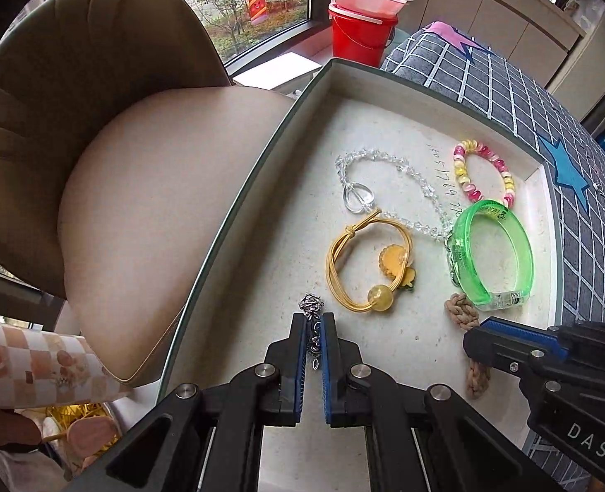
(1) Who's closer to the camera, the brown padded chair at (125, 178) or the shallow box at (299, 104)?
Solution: the shallow box
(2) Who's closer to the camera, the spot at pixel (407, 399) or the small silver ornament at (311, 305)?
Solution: the spot at pixel (407, 399)
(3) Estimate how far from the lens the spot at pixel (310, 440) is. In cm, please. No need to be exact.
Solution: 11 cm
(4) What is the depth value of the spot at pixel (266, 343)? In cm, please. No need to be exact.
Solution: 13 cm
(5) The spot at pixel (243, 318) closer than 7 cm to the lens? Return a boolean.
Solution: false
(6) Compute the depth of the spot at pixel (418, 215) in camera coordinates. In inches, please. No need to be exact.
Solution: 6 in
